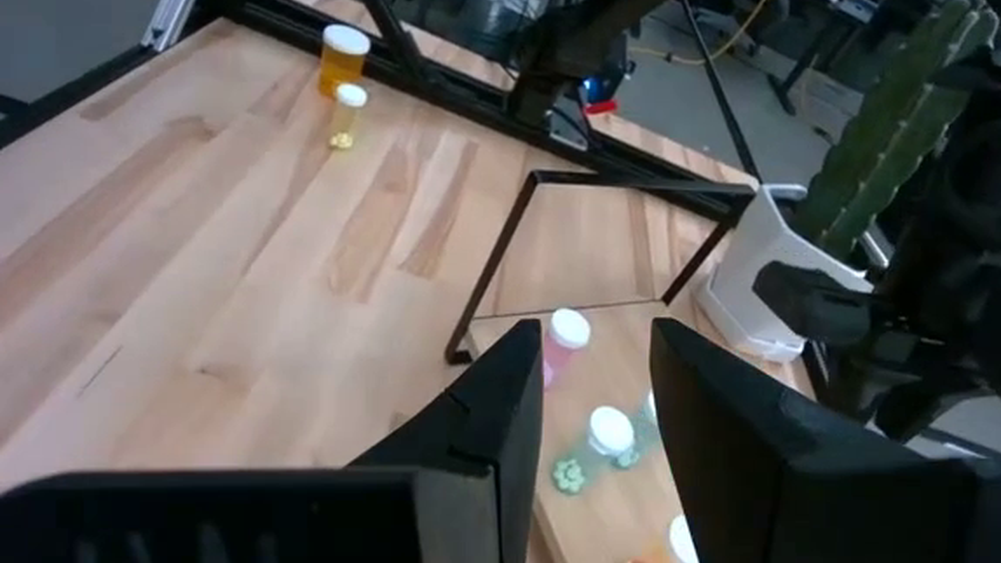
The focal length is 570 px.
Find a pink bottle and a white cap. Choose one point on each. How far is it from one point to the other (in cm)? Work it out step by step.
Pink bottle: at (567, 332), depth ≈ 34.5 cm
White cap: at (342, 37), depth ≈ 57.3 cm
Gap in the image plane ≈ 34.8 cm
Depth gap = 57.3 - 34.5 = 22.8 cm
Straight-line distance = sqrt(gap in the image plane^2 + depth gap^2) = sqrt(34.8^2 + 22.8^2) = 41.6 cm
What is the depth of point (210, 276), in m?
0.390
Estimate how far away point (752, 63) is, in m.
4.462
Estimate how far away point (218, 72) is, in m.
0.550
